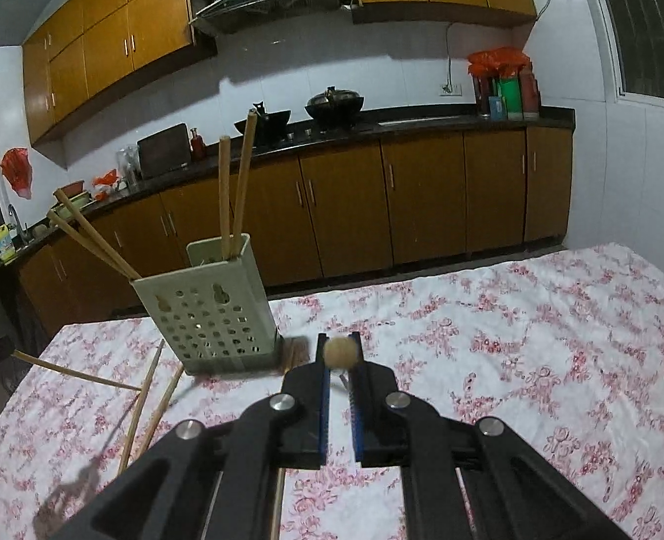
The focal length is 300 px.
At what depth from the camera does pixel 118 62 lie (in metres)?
1.138

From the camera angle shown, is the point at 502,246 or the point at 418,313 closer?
the point at 418,313

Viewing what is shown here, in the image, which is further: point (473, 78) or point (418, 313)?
point (473, 78)

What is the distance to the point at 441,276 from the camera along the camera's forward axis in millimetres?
433

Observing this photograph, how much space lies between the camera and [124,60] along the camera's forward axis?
1134 millimetres

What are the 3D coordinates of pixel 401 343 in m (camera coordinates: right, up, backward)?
(0.079, -0.083, -0.331)

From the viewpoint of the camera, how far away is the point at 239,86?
5.249 ft

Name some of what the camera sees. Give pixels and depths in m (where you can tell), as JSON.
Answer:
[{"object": "pale green utensil holder", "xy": [212, 311], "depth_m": 0.285}, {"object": "barred window", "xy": [660, 20]}]

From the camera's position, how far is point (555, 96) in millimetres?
1213

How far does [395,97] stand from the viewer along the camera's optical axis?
1645 mm

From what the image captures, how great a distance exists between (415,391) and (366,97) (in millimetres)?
1820

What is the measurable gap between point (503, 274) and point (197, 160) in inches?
74.10

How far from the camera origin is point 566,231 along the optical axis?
1.470 meters

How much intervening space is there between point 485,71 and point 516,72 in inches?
8.03

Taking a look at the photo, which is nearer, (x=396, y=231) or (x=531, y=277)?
(x=531, y=277)

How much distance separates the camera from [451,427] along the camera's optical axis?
72mm

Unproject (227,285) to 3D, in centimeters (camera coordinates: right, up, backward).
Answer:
(-9.7, -1.4, -26.9)

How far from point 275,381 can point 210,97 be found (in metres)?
1.941
